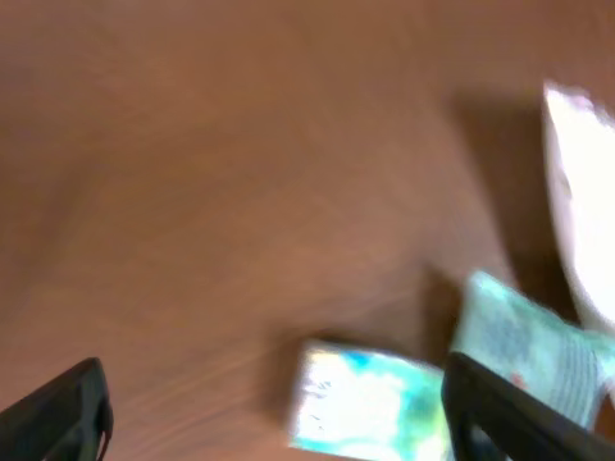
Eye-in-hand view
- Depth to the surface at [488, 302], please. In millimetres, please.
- 229 millimetres
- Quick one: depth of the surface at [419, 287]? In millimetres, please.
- 250 millimetres
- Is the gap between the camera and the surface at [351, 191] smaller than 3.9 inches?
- no
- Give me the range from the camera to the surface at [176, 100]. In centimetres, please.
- 23.9 centimetres
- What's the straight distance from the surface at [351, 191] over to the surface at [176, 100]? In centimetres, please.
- 11.6 centimetres
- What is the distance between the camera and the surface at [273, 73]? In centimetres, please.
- 24.8 centimetres
